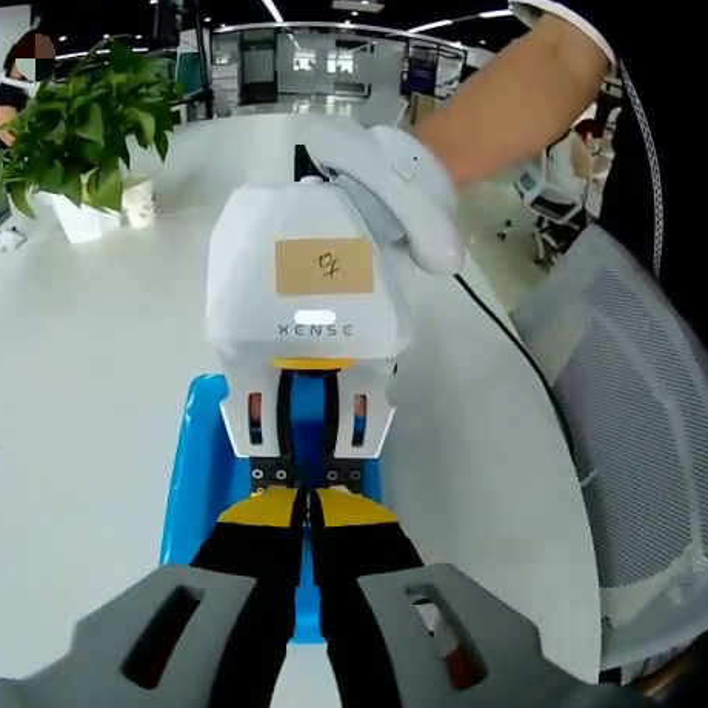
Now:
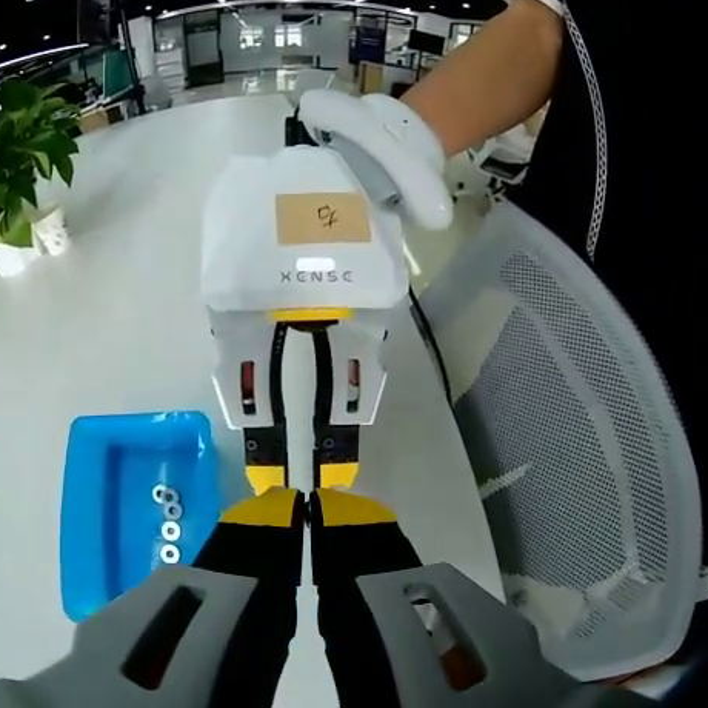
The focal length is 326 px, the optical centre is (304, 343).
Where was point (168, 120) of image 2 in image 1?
[240, 126]
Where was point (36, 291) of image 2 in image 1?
[114, 259]
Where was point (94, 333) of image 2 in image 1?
[192, 304]
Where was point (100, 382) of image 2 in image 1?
[202, 353]
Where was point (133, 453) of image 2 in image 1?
hidden
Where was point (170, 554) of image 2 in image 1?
hidden
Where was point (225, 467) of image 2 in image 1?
hidden
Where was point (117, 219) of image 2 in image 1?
[206, 204]
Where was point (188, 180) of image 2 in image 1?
[278, 179]
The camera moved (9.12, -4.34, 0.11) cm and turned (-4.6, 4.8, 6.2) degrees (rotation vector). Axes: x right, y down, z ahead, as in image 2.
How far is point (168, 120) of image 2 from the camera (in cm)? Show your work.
Same point in image 1: (240, 126)
Lens distortion: too large to triangulate
Depth ~ 96.0 cm
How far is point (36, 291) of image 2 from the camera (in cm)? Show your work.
Same point in image 1: (114, 259)
Lens distortion: too large to triangulate
Depth ~ 37.8 cm
